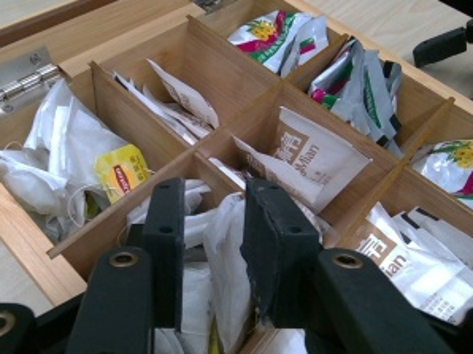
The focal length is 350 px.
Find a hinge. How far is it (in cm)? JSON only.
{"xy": [15, 83], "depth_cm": 15.9}
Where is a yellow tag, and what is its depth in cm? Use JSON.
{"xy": [121, 165], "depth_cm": 15.7}
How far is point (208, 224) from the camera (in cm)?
11.9
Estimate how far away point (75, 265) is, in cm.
12.9
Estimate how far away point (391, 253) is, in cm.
15.5
